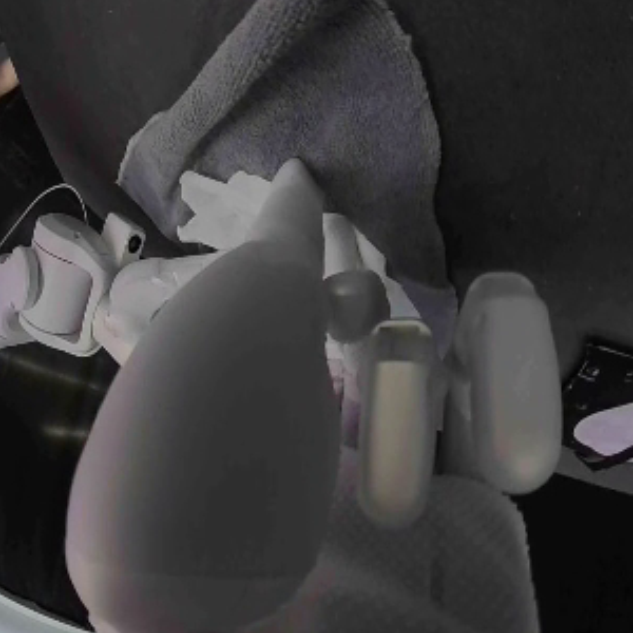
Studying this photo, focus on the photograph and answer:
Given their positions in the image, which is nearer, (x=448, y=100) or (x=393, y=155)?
(x=448, y=100)

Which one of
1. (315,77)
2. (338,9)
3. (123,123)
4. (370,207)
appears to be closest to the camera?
(338,9)

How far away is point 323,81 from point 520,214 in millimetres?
72

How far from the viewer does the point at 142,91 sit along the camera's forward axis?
0.392 feet

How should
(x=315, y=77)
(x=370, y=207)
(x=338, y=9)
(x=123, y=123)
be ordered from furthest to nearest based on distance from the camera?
(x=123, y=123) > (x=370, y=207) > (x=315, y=77) > (x=338, y=9)

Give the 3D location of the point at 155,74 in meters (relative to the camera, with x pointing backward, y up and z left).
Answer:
(-0.106, 0.096, 0.077)

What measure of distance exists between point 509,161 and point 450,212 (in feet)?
0.096

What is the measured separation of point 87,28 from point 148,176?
0.116 metres

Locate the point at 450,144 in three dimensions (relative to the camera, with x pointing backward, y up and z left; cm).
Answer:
(-7.6, 4.1, -4.1)

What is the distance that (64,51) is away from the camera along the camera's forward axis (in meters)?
0.107

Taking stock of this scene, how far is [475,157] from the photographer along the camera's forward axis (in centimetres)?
7.4

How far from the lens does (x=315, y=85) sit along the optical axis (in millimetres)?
82

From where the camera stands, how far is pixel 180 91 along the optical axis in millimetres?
111

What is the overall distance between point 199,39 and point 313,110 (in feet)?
0.166

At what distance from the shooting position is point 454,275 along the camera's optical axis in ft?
0.396

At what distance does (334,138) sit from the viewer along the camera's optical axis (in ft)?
0.317

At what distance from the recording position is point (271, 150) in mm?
119

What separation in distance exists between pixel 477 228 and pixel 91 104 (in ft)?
0.850

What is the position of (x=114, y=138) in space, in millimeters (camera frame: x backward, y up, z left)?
(-181, 120, 165)

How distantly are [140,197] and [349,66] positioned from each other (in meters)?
0.272

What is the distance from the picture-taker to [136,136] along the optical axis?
159 millimetres

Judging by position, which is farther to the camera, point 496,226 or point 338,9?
point 496,226

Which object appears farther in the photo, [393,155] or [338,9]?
[393,155]
